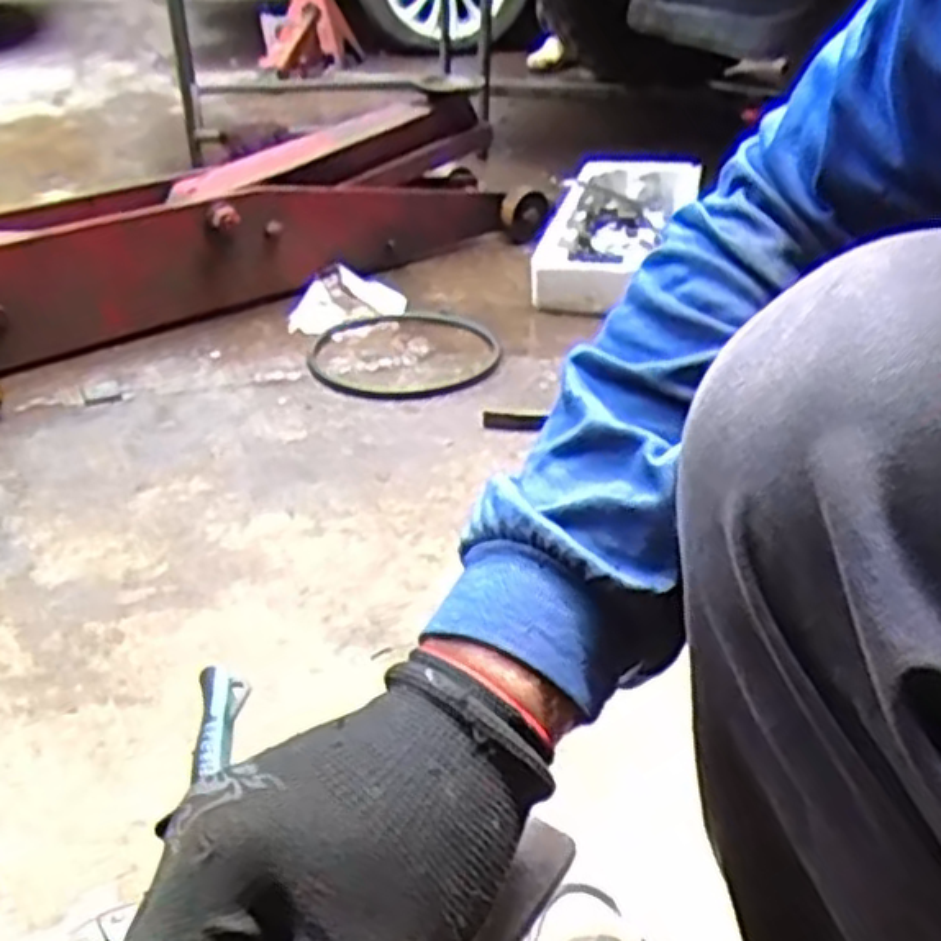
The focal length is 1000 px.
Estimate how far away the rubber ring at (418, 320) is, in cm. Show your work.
Opposite edges: (306, 355), (502, 355)
True size ≈ 27.8 cm
Apparent size = 502 − 306 = 196 px
Depth = focal length × true size ÷ apparent size = 1000 × 27.8 ÷ 196 = 141.8 cm
